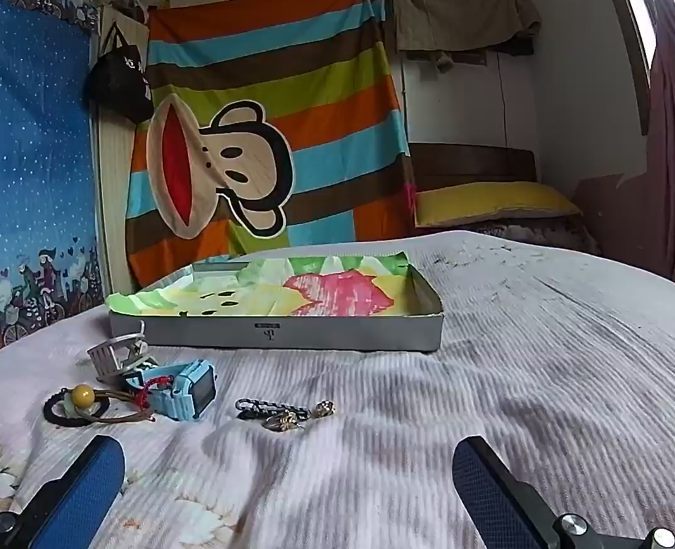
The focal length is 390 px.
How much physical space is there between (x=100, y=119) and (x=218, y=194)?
2.005ft

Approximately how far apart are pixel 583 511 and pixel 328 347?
26.3 cm

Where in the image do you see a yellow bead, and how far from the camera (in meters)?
(78, 402), 0.219 meters

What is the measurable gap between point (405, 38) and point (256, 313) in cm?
179.4

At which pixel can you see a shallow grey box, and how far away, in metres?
[292, 337], 0.354 metres

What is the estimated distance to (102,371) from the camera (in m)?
0.29

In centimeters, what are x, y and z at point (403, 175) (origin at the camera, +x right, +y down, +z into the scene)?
(28.1, -41.6, 158.2)

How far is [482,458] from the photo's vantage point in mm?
89

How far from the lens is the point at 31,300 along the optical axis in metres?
0.86

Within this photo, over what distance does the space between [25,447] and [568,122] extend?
6.537 ft

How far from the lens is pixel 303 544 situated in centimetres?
14.6

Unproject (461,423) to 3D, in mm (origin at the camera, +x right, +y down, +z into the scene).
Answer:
(83, 93, 230)

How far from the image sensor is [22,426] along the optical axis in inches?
7.64

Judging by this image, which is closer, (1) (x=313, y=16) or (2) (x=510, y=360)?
(2) (x=510, y=360)

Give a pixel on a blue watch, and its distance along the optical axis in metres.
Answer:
(187,389), 0.261 metres

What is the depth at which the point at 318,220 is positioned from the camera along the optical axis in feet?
5.58

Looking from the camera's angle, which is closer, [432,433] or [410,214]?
[432,433]

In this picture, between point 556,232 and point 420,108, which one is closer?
point 556,232

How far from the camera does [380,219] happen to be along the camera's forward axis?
1629 mm

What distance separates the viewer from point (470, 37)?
5.378 feet
